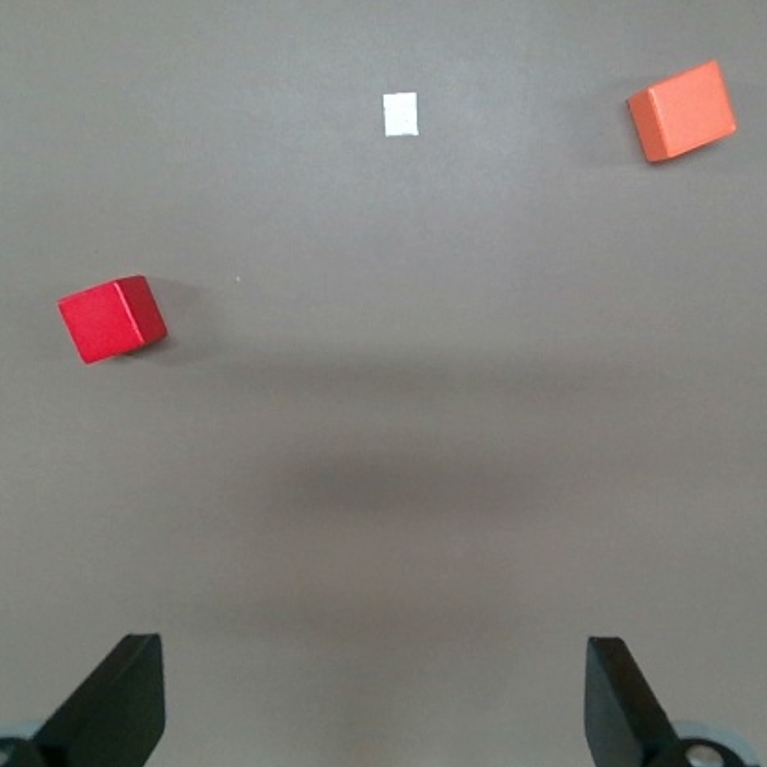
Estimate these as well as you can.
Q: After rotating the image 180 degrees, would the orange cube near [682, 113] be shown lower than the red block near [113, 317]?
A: Yes.
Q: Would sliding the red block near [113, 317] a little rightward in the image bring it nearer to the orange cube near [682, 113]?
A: Yes.
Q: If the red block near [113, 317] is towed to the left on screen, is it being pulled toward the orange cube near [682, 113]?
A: No.
